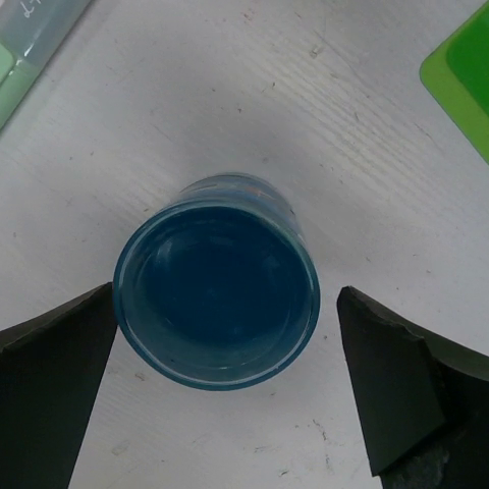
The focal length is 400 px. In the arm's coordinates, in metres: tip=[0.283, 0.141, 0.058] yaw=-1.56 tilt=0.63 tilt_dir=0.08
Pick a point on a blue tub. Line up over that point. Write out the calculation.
Blue tub: pixel (214, 280)
Spot straight below the gripper: (227, 294)
Offset right in the picture: about -0.003 m
Offset up in the picture: about 0.012 m
Picture right, in the arm's axes = (cos(yaw), sin(yaw)) = (cos(-1.56), sin(-1.56)) = (0.011, -1.000)
Picture up, in the arm's axes = (-sin(yaw), cos(yaw)) = (1.000, 0.011)
Move = offset right * picture right + offset up * picture up = -0.003 * (0.011, -1.000) + 0.012 * (1.000, 0.011) = (0.012, 0.003) m
New position = tip + move = (0.283, 0.141) + (0.012, 0.003) = (0.295, 0.144) m
Distance to move = sqrt(0.012^2 + 0.003^2) = 0.012 m
Lined up before the move (within 0.02 m)? 0.012 < 0.02, so yes
